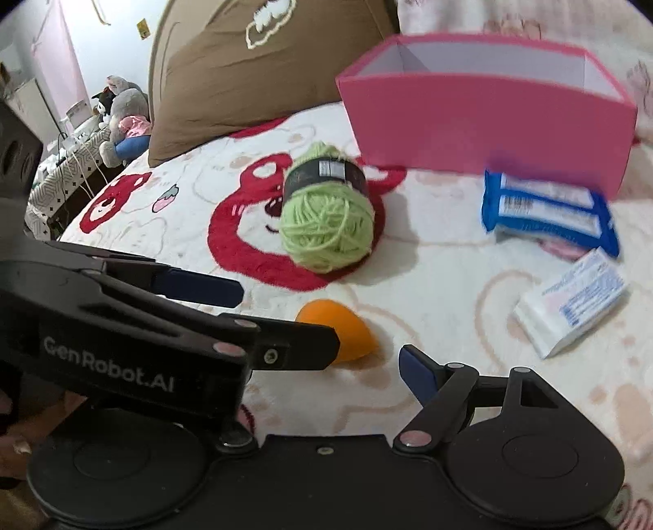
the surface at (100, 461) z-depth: 4.0 centimetres
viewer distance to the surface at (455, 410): 6.8 centimetres
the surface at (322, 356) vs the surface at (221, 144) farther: the surface at (221, 144)
